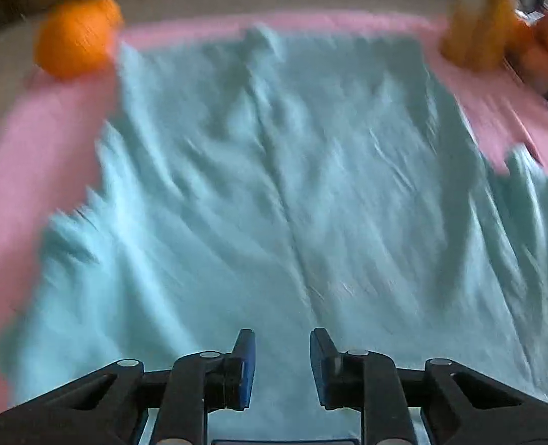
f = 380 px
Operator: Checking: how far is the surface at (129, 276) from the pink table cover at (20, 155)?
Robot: approx. 21.9 cm
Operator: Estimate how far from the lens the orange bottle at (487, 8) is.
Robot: approx. 35.0 cm
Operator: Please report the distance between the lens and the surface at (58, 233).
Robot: approx. 22.0 cm
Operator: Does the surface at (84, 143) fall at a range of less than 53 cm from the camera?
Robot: yes
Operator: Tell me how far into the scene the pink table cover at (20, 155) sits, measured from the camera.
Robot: approx. 32.7 cm
